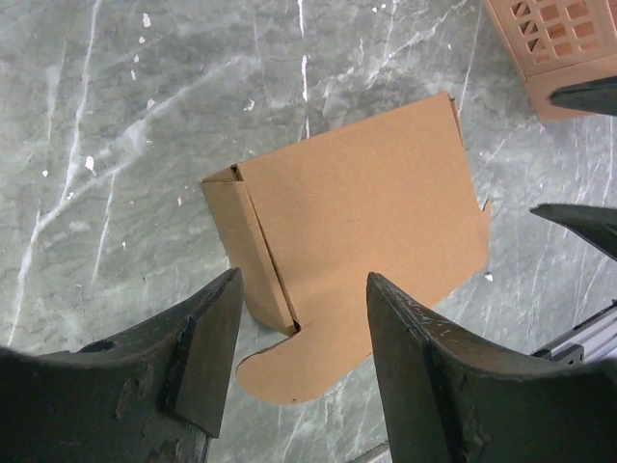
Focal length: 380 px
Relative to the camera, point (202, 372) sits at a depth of 99 mm.
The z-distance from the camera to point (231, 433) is 248 mm.
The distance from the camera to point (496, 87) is 386 mm.
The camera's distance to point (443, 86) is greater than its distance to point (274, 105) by 93 mm.
